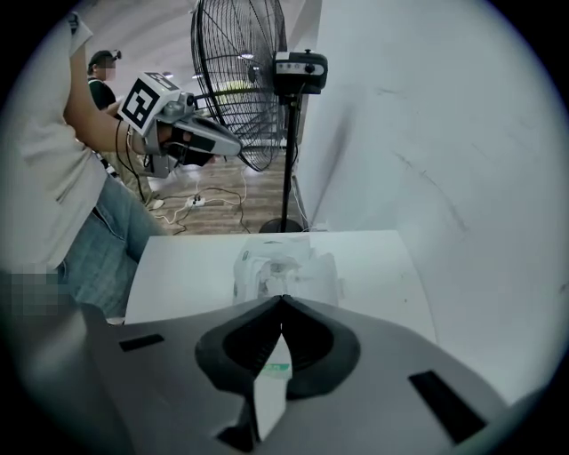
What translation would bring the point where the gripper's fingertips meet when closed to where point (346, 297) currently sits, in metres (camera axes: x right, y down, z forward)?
(0.105, 0.055, 0.084)

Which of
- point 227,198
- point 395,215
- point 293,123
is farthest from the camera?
point 227,198

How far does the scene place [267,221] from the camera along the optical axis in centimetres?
109.4

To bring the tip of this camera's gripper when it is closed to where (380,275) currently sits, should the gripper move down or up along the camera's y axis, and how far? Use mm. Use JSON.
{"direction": "down", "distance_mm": 31}

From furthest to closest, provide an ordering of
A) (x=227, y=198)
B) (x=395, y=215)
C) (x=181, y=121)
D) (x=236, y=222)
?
(x=227, y=198)
(x=236, y=222)
(x=395, y=215)
(x=181, y=121)

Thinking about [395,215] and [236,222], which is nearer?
[395,215]

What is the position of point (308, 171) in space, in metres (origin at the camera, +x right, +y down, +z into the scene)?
(0.181, -0.463, 1.002)

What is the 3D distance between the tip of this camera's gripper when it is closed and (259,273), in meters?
0.050

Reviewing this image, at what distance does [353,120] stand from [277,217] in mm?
855

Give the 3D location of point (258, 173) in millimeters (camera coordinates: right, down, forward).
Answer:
(-307, -641, 1454)

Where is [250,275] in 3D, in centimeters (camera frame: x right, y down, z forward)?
(-4.0, 5.2, 14.8)

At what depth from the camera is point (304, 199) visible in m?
1.126

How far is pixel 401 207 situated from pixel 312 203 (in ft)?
2.273

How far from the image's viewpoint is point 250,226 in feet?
3.462

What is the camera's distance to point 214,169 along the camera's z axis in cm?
144.1

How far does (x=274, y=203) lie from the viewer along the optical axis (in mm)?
1207

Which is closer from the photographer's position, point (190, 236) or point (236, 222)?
point (190, 236)

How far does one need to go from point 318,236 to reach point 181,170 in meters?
1.970

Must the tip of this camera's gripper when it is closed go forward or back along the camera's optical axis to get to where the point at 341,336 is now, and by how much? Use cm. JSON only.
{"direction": "back", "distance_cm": 5.4}

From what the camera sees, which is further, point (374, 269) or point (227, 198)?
point (227, 198)

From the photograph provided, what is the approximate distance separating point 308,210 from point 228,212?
2.212ft

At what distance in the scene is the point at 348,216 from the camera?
49.4 cm

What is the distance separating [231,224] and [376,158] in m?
1.022

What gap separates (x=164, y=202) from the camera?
1.095 metres

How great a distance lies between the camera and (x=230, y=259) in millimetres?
209

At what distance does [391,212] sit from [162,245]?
0.526m

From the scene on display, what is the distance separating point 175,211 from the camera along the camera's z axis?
1.048 metres
